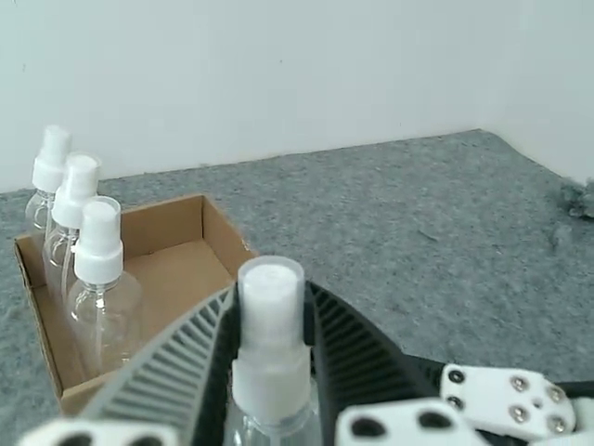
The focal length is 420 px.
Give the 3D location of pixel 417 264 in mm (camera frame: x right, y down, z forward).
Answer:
(134, 43, 460)

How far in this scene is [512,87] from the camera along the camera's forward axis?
0.78 metres

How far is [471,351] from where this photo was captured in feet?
1.21

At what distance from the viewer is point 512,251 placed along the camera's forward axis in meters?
0.51

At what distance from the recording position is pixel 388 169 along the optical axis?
0.64m

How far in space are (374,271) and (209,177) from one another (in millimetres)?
252

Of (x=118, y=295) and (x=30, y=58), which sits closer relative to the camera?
(x=118, y=295)

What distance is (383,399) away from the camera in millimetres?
82

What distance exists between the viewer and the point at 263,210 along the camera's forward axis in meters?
0.50

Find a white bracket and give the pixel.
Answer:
[506, 396]

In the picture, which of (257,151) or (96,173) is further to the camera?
(257,151)

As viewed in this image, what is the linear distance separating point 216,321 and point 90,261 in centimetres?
13.2

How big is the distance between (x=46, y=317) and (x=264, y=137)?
14.34 inches

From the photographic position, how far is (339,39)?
0.57m

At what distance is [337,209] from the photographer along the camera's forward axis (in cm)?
52.7

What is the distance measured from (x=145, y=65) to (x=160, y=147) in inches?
3.98

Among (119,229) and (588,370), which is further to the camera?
(588,370)

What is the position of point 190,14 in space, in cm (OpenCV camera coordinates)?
(-11.5, -23.1, 46.2)
